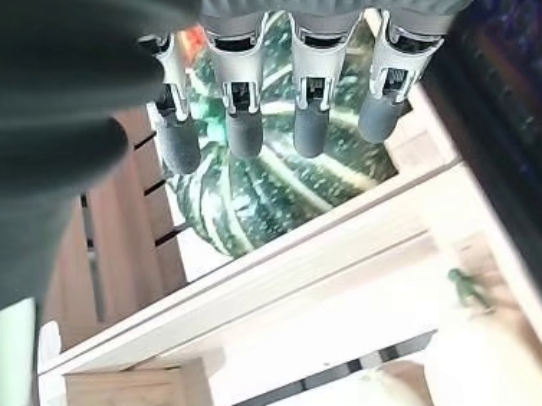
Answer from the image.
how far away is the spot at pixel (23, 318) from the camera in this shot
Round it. I'd say 0.08 metres.
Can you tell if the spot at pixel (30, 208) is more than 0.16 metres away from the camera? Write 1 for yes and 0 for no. 0
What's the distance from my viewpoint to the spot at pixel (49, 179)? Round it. Roughly 0.06 metres.
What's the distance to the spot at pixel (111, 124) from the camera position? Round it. 0.07 metres, roughly.
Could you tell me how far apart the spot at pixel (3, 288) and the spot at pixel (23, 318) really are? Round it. Best guess: 0.01 metres.
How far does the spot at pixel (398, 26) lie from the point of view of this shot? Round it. I'd estimate 0.13 metres.
